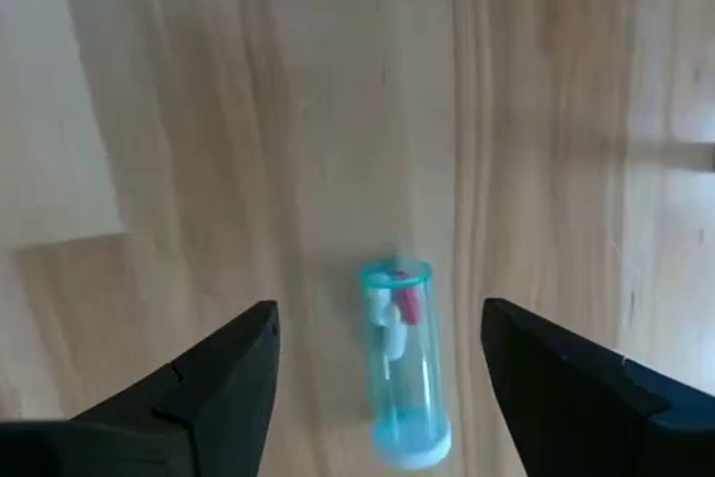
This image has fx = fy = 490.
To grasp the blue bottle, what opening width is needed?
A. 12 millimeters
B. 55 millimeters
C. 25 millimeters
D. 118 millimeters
C
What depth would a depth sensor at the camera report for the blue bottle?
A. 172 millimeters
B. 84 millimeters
A
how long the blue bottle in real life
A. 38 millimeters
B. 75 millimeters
B
